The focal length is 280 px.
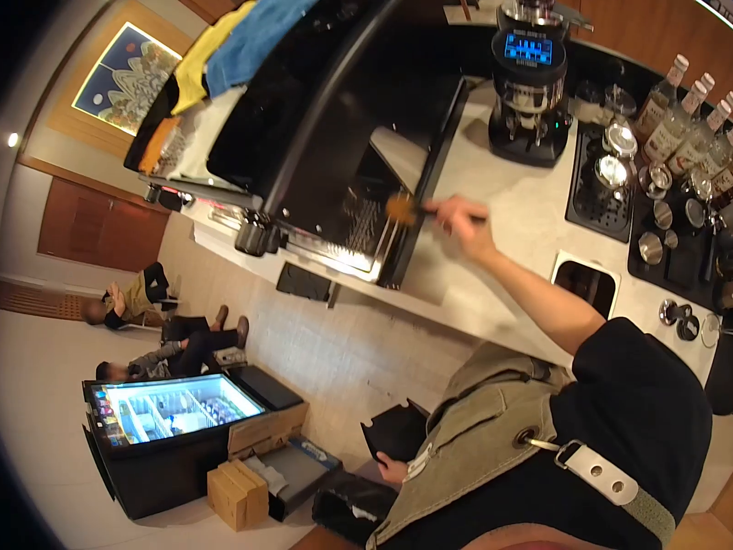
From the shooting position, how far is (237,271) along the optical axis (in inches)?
91.22

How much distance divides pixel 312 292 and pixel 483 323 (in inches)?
19.77

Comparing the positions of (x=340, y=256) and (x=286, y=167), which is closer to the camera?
(x=286, y=167)

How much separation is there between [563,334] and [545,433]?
240mm

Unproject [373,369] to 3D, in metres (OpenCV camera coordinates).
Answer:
(0.034, 0.561, 1.608)

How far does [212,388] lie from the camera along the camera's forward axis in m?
1.67

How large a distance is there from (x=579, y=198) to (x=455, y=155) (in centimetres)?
32.3

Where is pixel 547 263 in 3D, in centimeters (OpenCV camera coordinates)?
(38.4, -2.6, 51.6)

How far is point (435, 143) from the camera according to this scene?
52.9 cm

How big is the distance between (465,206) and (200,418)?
170.8 cm

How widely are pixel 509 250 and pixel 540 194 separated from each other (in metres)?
0.15

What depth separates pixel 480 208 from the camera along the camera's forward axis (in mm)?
396

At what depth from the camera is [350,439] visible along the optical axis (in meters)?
1.61

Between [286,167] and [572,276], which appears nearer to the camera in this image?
[286,167]

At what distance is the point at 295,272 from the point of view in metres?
0.89

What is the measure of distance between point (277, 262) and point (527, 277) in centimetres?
77.8

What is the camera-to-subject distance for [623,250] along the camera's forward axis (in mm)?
432

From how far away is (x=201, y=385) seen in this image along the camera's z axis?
1.56m

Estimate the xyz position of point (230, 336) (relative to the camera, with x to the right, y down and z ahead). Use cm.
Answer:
(-126.2, 55.6, 234.1)

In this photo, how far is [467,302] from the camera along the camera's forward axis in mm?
586
